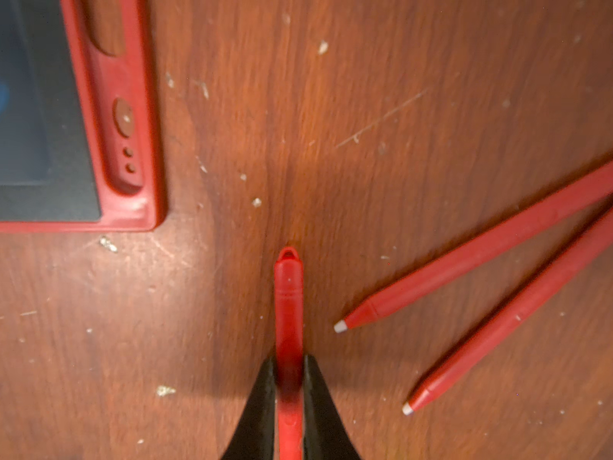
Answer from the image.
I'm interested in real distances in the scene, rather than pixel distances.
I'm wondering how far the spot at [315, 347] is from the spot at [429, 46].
About 0.092 meters
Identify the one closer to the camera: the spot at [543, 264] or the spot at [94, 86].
The spot at [94, 86]
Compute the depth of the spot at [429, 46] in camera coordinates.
About 0.068 meters
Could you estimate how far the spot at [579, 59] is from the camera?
About 0.074 meters
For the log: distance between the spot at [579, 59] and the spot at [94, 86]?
About 0.128 meters
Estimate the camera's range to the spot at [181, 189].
About 0.070 meters
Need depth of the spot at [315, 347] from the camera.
About 0.093 meters
